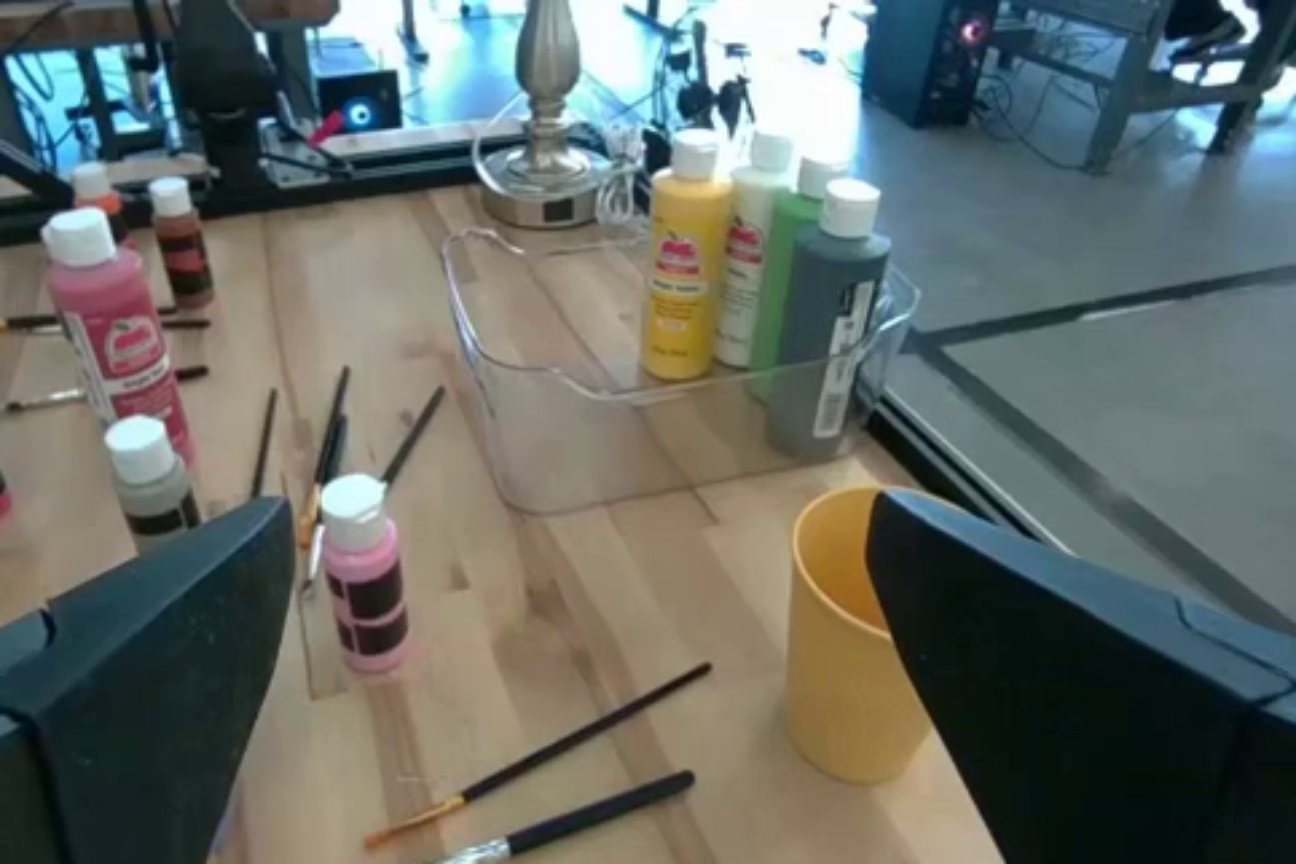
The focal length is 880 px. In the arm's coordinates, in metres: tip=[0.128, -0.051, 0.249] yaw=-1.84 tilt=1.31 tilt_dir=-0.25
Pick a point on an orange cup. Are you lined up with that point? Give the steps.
Orange cup: pixel (851, 704)
Spot straight below the gripper: below the picture
Gap right in the picture ≈ 0.104 m
Gap up in the picture ≈ 0.124 m
Picture right, in the arm's axes = (cos(yaw), sin(yaw)) = (cos(-1.84), sin(-1.84)) = (-0.266, -0.964)
Picture up, in the arm's axes = (-sin(yaw), cos(yaw)) = (0.964, -0.266)
Move = gap right × picture right + gap up × picture up = 0.104 × (-0.266, -0.964) + 0.124 × (0.964, -0.266) = (0.092, -0.133) m
New position = tip + move = (0.128, -0.051) + (0.092, -0.133) = (0.220, -0.184) m
Distance to move = √(0.092² + (-0.133)²) = 0.162 m
Lined up (within 0.02 m)? 0.162 ≥ 0.02, so no
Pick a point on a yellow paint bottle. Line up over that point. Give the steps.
Yellow paint bottle: pixel (690, 191)
Spot straight below the gripper: below the picture
Gap right in the picture ≈ 0.082 m
Gap up in the picture ≈ 0.415 m
Picture right, in the arm's axes = (cos(yaw), sin(yaw)) = (cos(-1.84), sin(-1.84)) = (-0.266, -0.964)
Picture up, in the arm's axes = (-sin(yaw), cos(yaw)) = (0.964, -0.266)
Move = gap right × picture right + gap up × picture up = 0.082 × (-0.266, -0.964) + 0.415 × (0.964, -0.266) = (0.378, -0.189) m
New position = tip + move = (0.128, -0.051) + (0.378, -0.189) = (0.506, -0.240) m
Distance to move = √(0.378² + (-0.189)²) = 0.423 m
Already lined up (within 0.02 m)? 0.423 ≥ 0.02, so no
